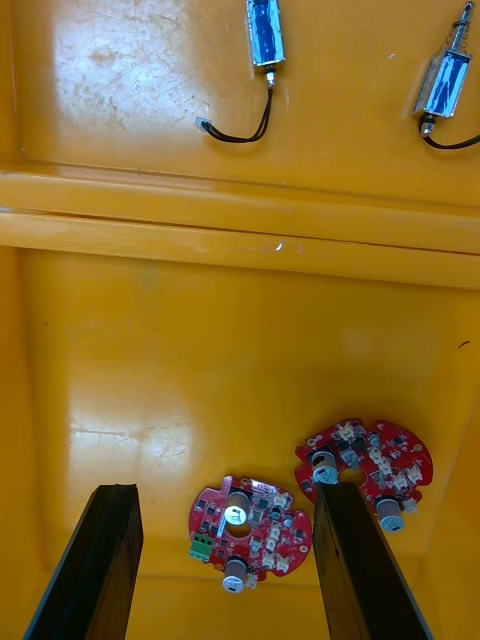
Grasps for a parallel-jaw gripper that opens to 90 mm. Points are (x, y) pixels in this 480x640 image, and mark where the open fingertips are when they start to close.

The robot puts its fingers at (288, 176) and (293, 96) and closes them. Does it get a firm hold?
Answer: No

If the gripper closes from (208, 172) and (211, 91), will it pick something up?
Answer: Yes

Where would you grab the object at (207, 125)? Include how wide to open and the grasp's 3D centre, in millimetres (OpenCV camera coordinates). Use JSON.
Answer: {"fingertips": [[229, 165], [234, 108]], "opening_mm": 29, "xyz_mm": [1, -93, 212]}

